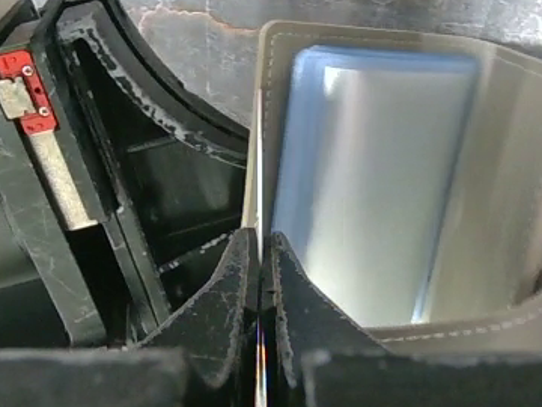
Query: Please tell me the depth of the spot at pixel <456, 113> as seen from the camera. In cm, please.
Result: 17 centimeters
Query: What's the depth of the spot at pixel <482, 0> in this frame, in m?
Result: 0.19 meters
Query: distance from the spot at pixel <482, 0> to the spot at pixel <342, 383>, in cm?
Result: 18 centimeters
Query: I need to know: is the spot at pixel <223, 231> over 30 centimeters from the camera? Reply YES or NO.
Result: NO
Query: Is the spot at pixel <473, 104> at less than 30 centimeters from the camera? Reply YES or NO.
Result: YES
